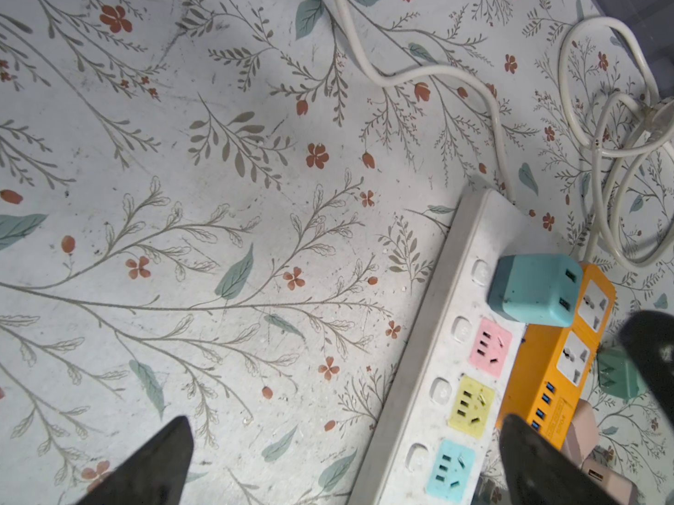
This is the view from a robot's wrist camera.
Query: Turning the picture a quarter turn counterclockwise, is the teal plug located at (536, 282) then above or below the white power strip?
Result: above
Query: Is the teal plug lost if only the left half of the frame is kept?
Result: yes
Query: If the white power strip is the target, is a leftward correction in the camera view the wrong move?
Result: yes
